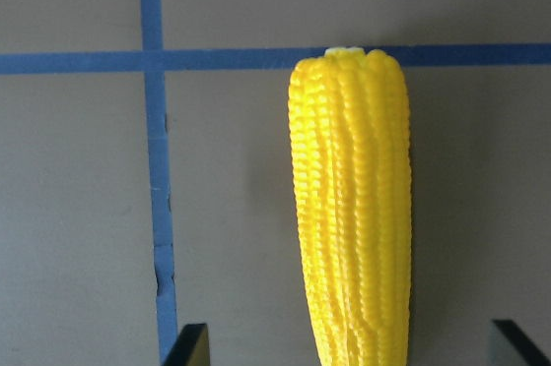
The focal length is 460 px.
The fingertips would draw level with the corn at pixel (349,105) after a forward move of 3 centimetres.
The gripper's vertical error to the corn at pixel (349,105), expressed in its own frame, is 8 centimetres up.
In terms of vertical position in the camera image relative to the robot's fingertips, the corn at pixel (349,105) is further up.
